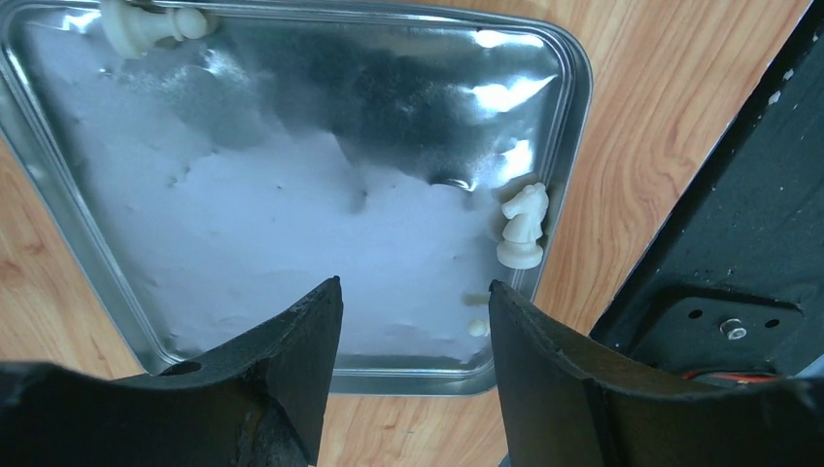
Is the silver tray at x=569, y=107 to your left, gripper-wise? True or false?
false

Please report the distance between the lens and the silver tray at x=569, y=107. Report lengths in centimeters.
Estimated at 14.0 cm.

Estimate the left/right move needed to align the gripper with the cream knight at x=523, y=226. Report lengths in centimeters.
Estimate: 4.1 cm right.

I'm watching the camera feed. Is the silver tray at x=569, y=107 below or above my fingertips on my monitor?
In the photo, the silver tray at x=569, y=107 is above the fingertips.

